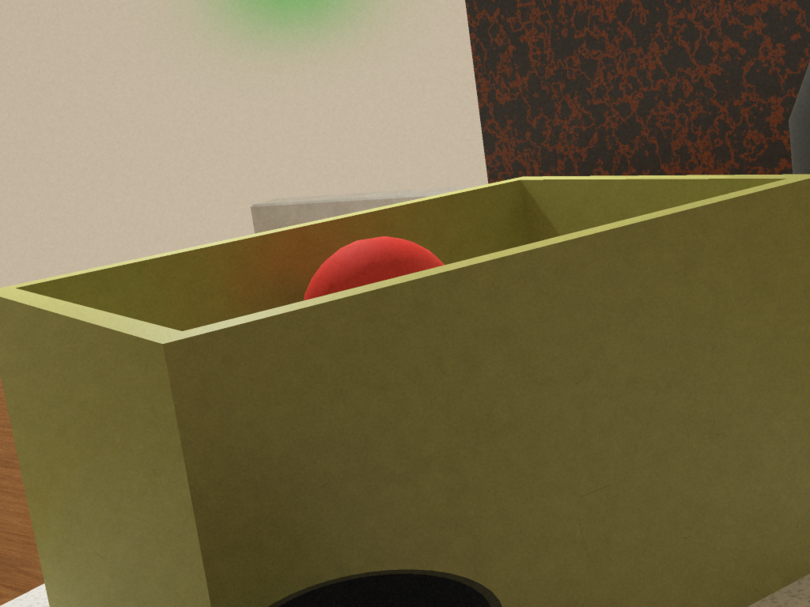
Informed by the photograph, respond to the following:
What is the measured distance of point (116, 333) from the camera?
37.2 centimetres

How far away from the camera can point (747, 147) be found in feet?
15.49

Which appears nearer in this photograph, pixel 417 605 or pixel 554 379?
pixel 417 605

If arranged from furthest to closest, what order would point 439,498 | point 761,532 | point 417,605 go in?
point 761,532 → point 439,498 → point 417,605

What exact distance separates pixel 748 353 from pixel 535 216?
0.628 feet

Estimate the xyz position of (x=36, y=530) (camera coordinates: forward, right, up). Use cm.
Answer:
(52.2, -16.2, -10.0)

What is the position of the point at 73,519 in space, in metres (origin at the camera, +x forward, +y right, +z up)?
(0.466, -0.130, -0.085)

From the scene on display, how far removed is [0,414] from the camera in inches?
172.16

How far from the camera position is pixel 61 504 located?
47.6 centimetres

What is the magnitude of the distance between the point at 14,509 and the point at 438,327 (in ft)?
10.24

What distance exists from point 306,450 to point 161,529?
0.05 m

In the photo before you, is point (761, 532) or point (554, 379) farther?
point (761, 532)

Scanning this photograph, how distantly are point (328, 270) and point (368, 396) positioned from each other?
150mm

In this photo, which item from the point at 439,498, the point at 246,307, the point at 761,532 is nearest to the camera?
the point at 439,498

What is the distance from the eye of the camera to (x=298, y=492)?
37.0 cm

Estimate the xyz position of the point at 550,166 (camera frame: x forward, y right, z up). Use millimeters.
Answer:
(5710, 699, 661)

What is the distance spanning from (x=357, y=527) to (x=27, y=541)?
2834 millimetres

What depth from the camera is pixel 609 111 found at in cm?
530.3

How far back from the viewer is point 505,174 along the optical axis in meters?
6.00

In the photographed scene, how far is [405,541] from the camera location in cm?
39.4

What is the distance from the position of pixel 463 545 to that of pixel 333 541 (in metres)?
0.05

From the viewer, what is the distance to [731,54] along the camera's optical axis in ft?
15.38
